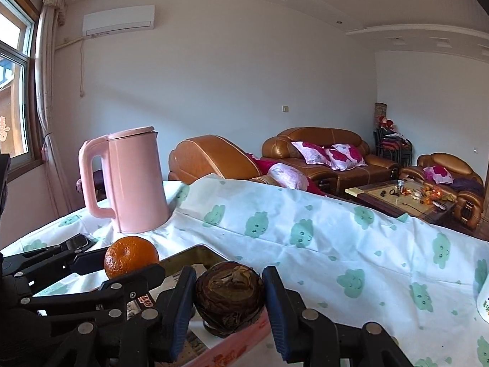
Prompt: Measure the width of the dark brown wrinkled fruit at (229, 291) from the image. Use mm. Just the number.
Response: 35

Prompt: Please compare the dark brown wrinkled fruit at (229, 291) and the pink kettle at (128, 154) and say which is nearer to the camera.
Response: dark brown wrinkled fruit

Prompt: Taking depth into account, what's the distance between the dark brown wrinkled fruit at (229, 291) and the pink kettle at (128, 154)? Use mm. Just the number.
Response: 375

